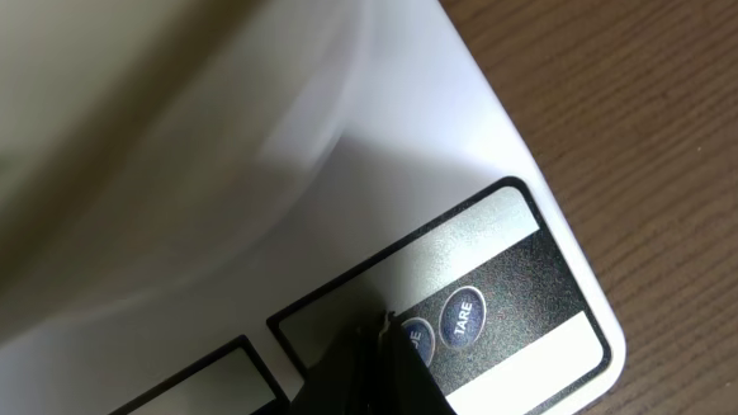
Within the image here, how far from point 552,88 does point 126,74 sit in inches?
4.41

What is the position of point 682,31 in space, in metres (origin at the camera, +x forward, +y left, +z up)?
(0.121, -0.095, 0.053)

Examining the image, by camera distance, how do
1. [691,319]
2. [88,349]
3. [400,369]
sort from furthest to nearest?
[691,319], [88,349], [400,369]

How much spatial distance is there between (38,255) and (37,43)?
4.9 centimetres

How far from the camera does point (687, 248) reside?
118 millimetres

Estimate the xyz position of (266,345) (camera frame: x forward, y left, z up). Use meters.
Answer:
(0.094, 0.023, -0.031)

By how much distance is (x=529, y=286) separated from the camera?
0.324 ft

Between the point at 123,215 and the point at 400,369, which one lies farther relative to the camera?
the point at 123,215

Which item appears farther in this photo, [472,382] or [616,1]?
[616,1]

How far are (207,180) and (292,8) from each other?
4.4 cm

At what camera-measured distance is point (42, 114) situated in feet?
0.306

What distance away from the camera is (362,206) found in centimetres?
9.4

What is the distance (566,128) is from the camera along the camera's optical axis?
0.388ft

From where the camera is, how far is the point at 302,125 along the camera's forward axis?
92 millimetres

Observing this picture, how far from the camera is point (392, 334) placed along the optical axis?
86mm

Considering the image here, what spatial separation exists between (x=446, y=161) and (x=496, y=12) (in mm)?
56

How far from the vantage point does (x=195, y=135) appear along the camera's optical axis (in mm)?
93

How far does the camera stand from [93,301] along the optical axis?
0.091m

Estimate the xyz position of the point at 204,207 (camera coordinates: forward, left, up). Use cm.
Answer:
(9.2, 3.7, 0.0)

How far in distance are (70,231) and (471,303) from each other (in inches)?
3.64

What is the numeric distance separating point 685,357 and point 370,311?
95mm

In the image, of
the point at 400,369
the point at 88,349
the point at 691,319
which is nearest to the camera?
the point at 400,369

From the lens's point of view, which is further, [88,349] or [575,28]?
[575,28]
